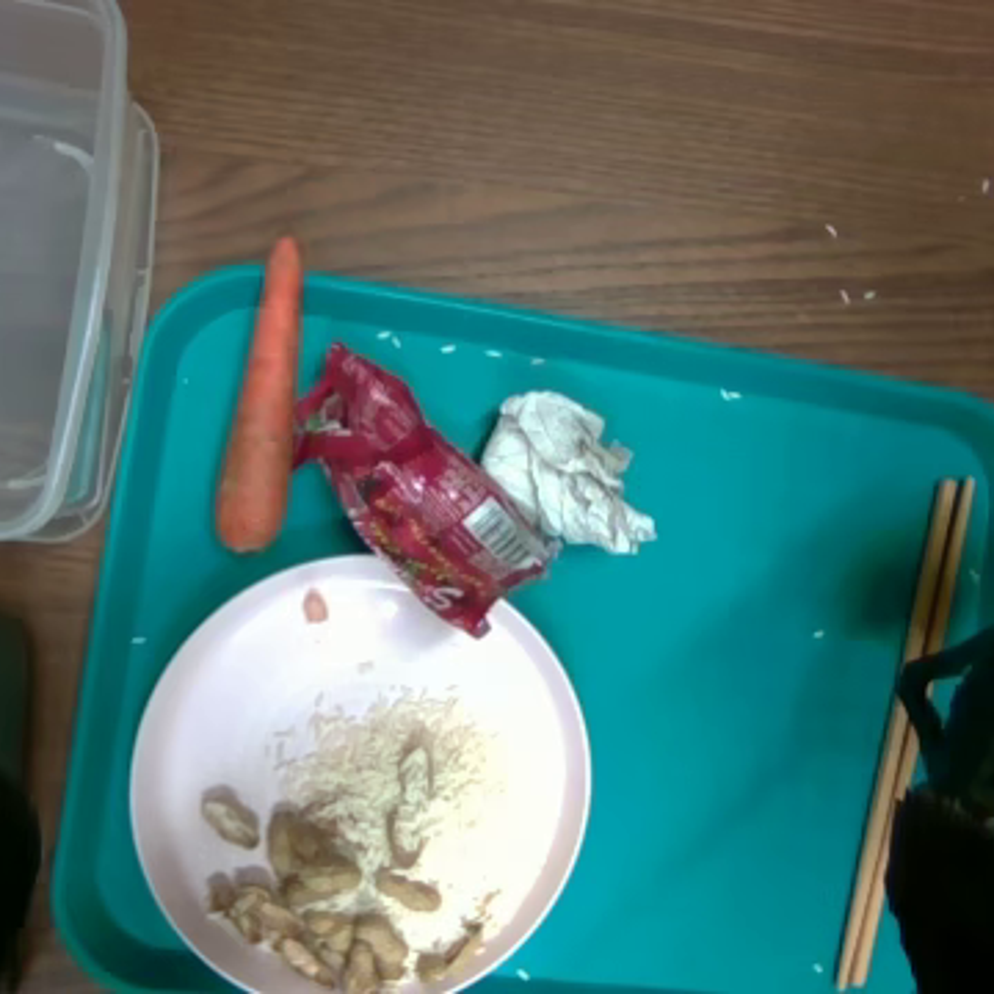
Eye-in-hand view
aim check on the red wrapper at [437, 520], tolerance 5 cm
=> No.
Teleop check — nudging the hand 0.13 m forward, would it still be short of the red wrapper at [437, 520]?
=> Yes.
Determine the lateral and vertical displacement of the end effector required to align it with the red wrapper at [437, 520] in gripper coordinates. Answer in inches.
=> 0.4 in to the left, 3.9 in down.
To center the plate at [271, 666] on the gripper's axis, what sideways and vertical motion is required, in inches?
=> 3.2 in to the left, 6.1 in down.
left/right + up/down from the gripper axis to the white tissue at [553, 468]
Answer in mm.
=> 36 mm to the right, 77 mm down.
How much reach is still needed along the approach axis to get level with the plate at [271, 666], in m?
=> 0.235 m.
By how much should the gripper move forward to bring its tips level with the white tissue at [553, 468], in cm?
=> 26.2 cm.
